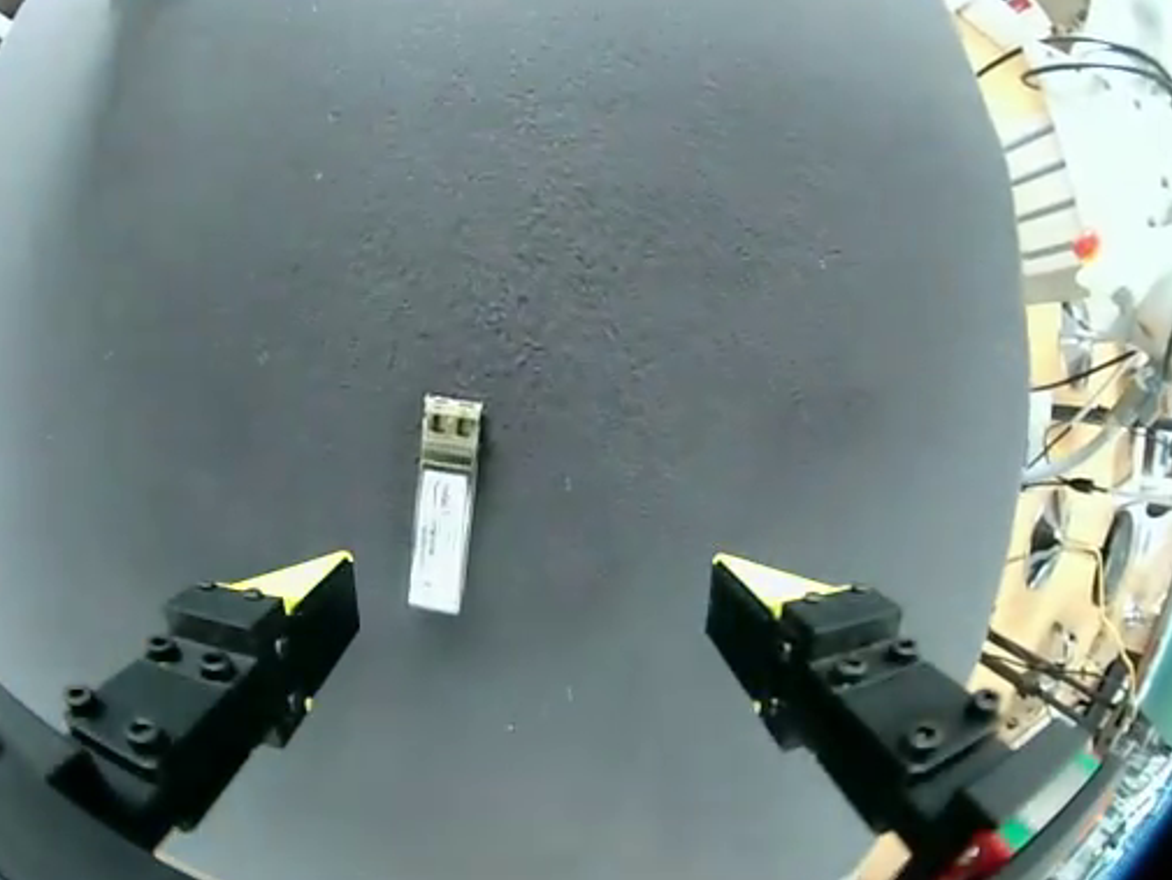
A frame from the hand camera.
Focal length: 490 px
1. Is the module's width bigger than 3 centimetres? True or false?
False.
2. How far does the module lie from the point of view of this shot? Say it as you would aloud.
Twelve centimetres.
